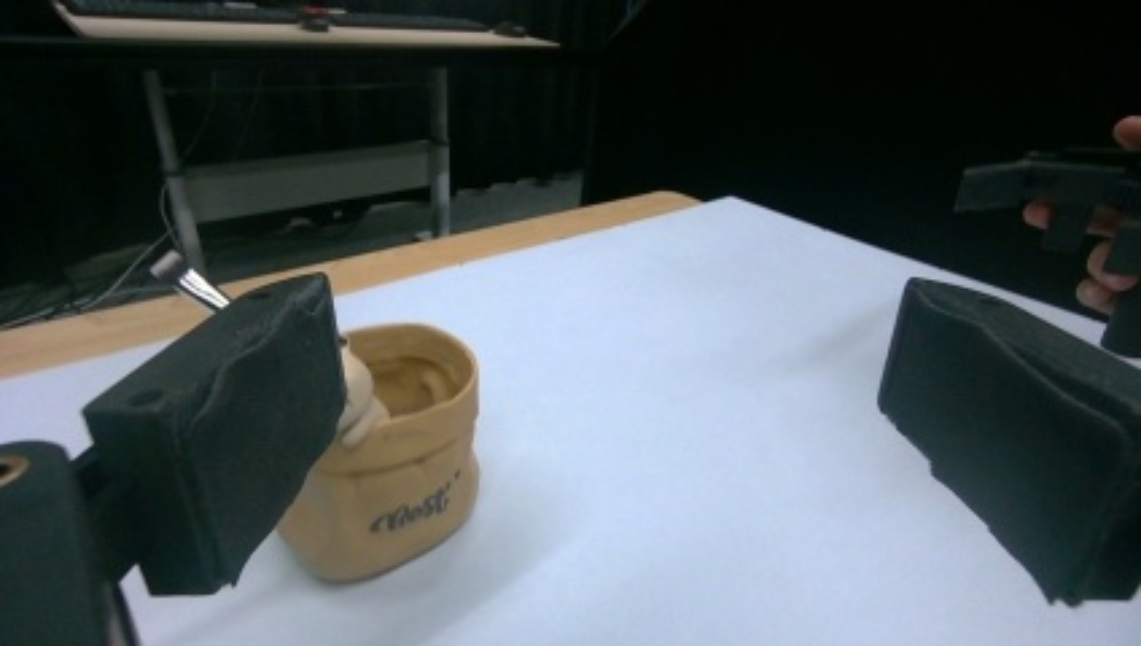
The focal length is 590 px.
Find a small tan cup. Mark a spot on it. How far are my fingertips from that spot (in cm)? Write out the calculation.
Where the fingertips would meet: pixel (622, 333), depth ~ 11.2 cm
Small tan cup: pixel (386, 501), depth ~ 21.5 cm
Forward = object depth - fingertip depth = 21.5 - 11.2 = 10.3 cm
Right of the fingertips ~ -7.8 cm
Down from the fingertips ~ 6.4 cm
Total distance = sqrt(forward**2 + right**2 + down**2) = sqrt(10.3**2 + (-7.8)**2 + 6.4**2) = 14.4 cm
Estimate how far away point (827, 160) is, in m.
1.100
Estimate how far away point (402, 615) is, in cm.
22.2
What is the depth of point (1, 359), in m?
0.360
